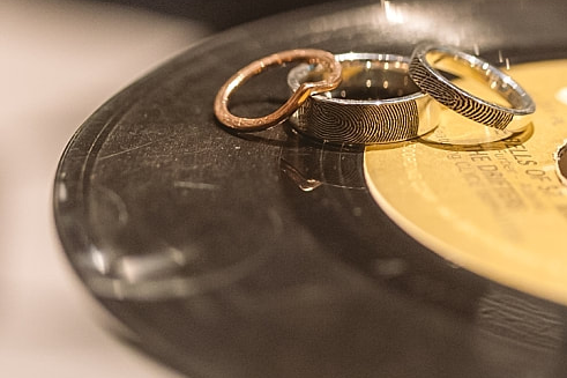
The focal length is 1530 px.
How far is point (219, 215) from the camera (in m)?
0.185
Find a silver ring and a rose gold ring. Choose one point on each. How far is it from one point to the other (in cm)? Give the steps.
Silver ring: at (365, 102), depth ≈ 19.9 cm
Rose gold ring: at (292, 101), depth ≈ 20.4 cm
Difference across the image ≈ 1.0 cm
Depth difference = 20.4 - 19.9 = 0.5 cm
Total distance = √(difference across the image² + depth difference²) = √(1.0² + 0.5²) = 1.1 cm
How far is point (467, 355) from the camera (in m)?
0.163
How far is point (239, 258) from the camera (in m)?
0.176
